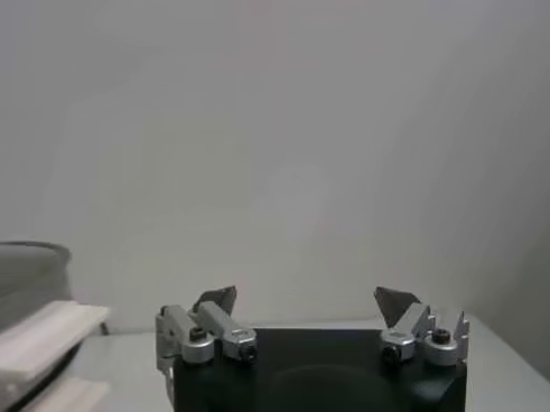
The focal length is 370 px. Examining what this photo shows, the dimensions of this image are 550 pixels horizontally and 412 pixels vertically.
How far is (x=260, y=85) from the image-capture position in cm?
57.2

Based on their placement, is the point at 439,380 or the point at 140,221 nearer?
the point at 439,380

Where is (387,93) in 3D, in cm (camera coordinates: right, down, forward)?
(17.4, -17.5, 56.2)

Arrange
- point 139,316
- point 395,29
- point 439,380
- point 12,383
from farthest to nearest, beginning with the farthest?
point 139,316 > point 395,29 > point 12,383 > point 439,380

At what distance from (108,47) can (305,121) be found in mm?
327

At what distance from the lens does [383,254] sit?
0.602 m

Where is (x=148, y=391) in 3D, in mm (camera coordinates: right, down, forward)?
(-165, 241, 481)

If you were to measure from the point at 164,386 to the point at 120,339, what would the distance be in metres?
0.177

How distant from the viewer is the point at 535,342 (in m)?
0.612

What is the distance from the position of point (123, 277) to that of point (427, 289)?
1.691ft

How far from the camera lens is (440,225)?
0.589m

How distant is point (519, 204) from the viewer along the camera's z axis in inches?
22.70

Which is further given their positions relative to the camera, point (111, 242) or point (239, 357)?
point (111, 242)

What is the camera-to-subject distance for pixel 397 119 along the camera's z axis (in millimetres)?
567

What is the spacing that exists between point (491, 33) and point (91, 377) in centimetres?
77.5

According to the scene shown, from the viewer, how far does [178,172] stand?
602 mm

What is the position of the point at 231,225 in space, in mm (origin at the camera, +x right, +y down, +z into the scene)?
(-71, 32, 609)

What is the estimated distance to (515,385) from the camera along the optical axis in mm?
427

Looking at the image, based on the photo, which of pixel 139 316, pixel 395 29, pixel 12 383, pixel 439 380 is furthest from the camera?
pixel 139 316

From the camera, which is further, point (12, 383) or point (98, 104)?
point (98, 104)

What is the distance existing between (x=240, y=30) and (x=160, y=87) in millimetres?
152

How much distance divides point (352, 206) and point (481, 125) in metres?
0.237

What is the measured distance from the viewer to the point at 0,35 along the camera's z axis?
584mm
